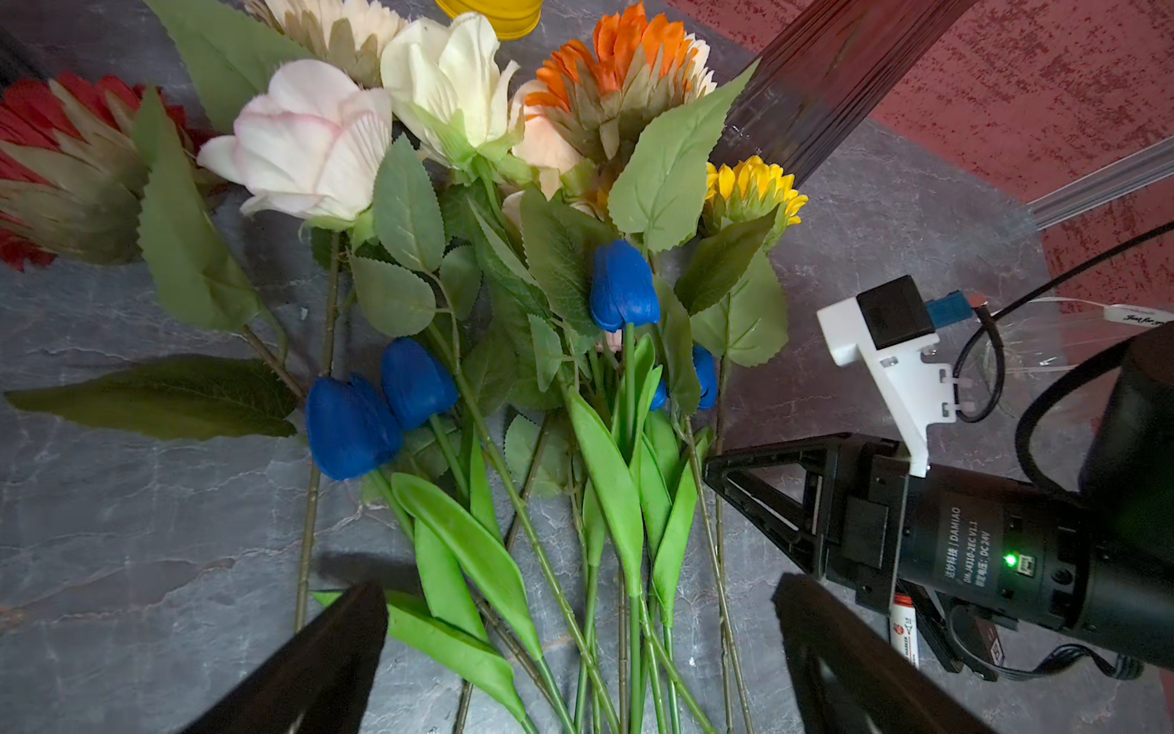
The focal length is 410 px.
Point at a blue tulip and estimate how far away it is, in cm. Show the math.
Location: (356, 437)
Endpoints: (324, 377), (371, 471)
Size in pixels = sqrt((371 - 324)^2 + (471 - 377)^2) = 105 px
True size: about 4.3 cm
Depth = focal length * true size / size in pixels = 410 * 4.3 / 105 = 16.8 cm
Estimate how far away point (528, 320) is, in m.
0.226
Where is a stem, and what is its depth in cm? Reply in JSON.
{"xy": [458, 375], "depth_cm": 21.8}
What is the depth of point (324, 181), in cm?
17.7
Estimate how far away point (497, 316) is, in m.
0.238
